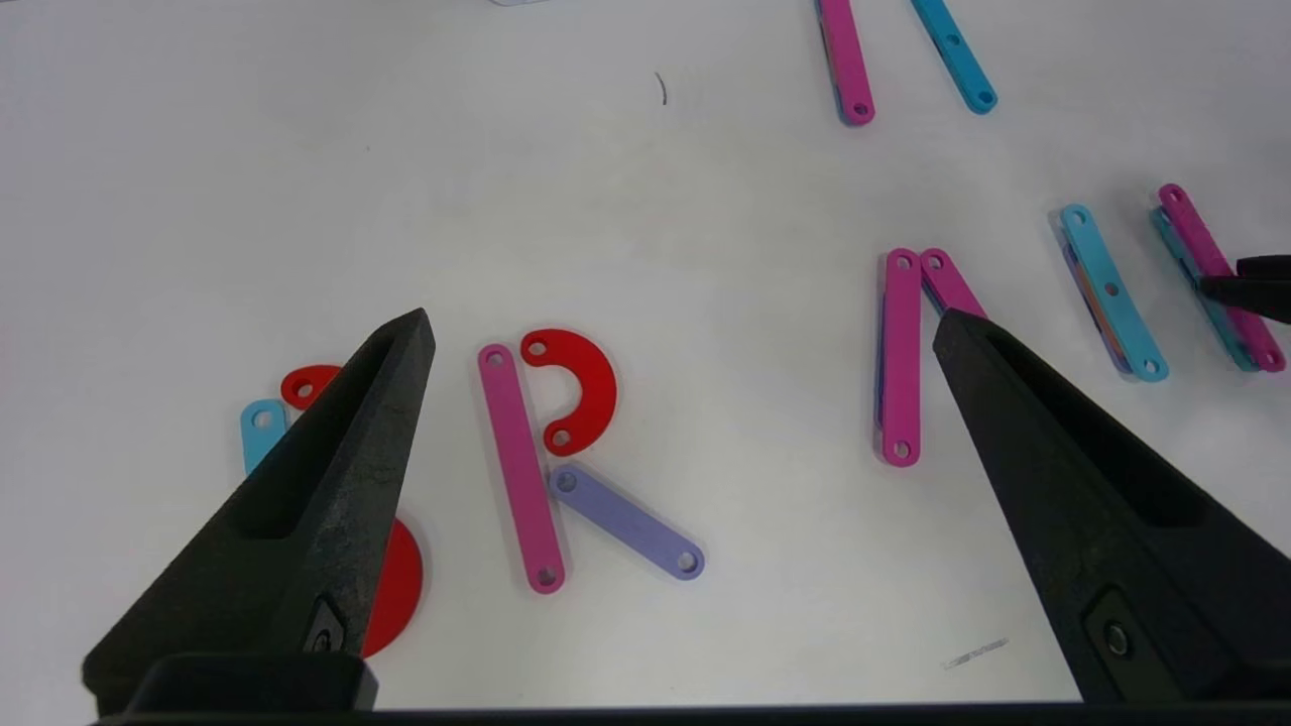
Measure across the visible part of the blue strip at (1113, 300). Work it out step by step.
Physical span ≈ 11.8 cm
Opposite edges: (1066, 207), (1154, 381)
Span in the image = √((1154 − 1066)² + (381 − 207)²) = 195 px
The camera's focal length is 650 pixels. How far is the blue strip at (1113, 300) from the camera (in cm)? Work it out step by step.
Depth = focal length × physical span / span in the image = 650 × 11.8 / 195 = 39.3 cm
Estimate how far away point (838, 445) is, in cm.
35.2
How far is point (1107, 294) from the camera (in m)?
0.390
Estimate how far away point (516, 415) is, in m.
0.335
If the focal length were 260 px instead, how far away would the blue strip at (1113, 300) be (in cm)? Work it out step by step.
Depth = focal length × physical span / span in the image = 260 × 11.8 / 195 = 15.7 cm
